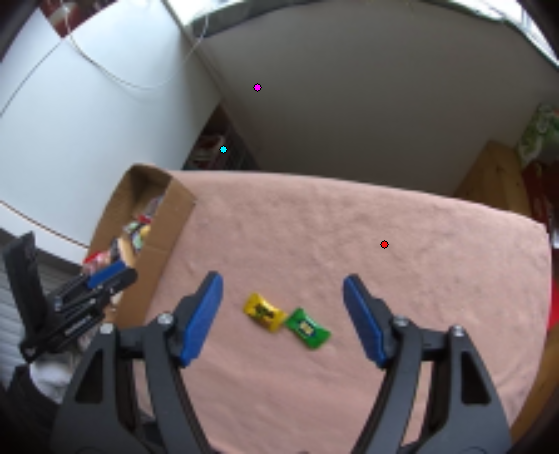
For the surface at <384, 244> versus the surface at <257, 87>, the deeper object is the surface at <257, 87>.
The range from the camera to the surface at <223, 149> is 30.7 inches.
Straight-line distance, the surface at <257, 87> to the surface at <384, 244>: 24.4 inches.
